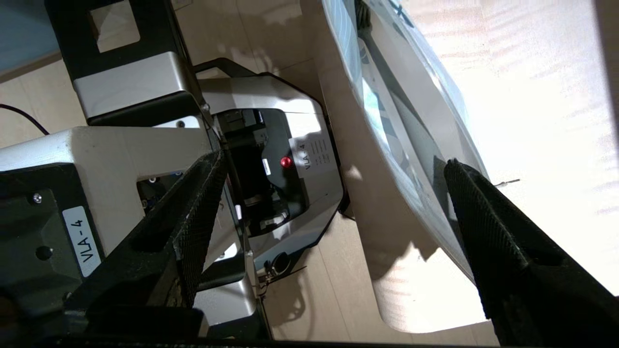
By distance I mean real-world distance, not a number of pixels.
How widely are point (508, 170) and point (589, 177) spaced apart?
6.3 cm

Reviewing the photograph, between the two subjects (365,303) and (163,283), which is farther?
(365,303)

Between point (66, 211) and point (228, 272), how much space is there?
0.283m

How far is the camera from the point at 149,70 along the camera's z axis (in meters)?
0.400

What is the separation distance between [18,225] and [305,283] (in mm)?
989

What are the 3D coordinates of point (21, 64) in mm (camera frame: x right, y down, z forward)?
(-992, -376, 1063)

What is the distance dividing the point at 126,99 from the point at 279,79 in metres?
0.438

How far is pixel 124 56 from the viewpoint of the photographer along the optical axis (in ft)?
1.324

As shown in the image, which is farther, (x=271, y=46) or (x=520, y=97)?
(x=271, y=46)

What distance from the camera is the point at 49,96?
3.698 ft

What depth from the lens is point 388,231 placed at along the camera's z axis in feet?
0.881

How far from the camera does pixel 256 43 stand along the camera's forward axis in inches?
39.97

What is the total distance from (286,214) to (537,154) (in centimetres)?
72.0

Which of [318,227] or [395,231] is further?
[318,227]

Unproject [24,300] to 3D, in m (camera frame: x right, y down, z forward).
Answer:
(-0.163, 0.072, 0.177)

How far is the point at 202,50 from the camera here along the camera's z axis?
3.421ft

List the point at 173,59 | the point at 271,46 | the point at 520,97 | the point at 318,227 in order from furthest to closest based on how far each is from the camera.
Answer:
the point at 271,46 > the point at 318,227 > the point at 173,59 > the point at 520,97

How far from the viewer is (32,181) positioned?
0.170 meters

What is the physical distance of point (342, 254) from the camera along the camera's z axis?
3.469ft

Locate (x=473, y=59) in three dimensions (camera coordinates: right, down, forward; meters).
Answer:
(0.128, -0.091, 0.246)

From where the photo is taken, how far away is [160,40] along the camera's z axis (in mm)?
402

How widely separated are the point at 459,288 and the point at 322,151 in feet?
1.768

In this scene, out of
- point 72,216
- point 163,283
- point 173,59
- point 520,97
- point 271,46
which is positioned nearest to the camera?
point 163,283
